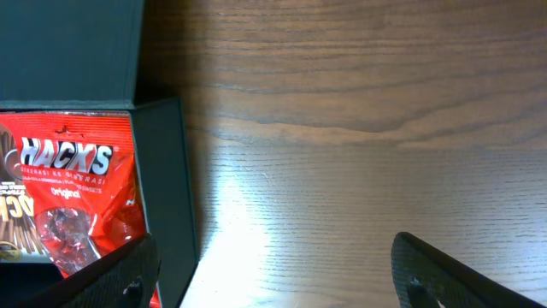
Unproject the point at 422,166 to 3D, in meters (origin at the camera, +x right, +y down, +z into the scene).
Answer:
(0.138, 0.012, 0.251)

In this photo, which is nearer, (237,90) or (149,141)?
(149,141)

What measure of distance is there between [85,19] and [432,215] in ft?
1.06

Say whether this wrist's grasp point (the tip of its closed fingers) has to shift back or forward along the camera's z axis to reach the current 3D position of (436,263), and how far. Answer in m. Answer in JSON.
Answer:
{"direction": "back", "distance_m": 0.026}

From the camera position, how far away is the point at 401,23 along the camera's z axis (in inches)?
8.57

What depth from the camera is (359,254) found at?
0.930 ft

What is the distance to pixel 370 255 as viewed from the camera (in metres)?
0.28

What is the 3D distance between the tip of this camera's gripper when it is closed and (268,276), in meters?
0.23

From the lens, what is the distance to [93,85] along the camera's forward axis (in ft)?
0.56

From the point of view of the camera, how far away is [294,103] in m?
0.24

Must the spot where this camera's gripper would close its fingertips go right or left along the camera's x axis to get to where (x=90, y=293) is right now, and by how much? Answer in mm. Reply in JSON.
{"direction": "left", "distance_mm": 40}

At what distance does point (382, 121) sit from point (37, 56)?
257 mm

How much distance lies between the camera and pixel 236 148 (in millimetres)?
257

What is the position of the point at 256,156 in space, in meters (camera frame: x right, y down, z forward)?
(-0.013, 0.004, 0.258)

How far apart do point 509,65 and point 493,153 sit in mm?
75

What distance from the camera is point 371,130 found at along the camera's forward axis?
9.62 inches

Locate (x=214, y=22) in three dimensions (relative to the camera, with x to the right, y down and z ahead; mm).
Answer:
(-46, -106, 226)

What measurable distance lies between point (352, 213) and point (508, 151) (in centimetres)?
14.7

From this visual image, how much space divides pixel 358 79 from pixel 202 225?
20.5cm

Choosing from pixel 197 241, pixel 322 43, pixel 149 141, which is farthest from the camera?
pixel 197 241

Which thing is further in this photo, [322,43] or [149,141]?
[322,43]

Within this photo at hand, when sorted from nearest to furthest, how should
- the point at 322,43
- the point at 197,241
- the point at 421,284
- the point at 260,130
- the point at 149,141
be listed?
the point at 421,284 < the point at 149,141 < the point at 322,43 < the point at 260,130 < the point at 197,241

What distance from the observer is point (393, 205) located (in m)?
0.27

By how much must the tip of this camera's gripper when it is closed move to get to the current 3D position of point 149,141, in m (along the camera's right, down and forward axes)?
(-0.083, -0.043, 0.096)

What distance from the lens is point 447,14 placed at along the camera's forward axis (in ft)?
0.70

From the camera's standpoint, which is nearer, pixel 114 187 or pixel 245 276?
pixel 114 187

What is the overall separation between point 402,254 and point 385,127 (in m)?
0.18
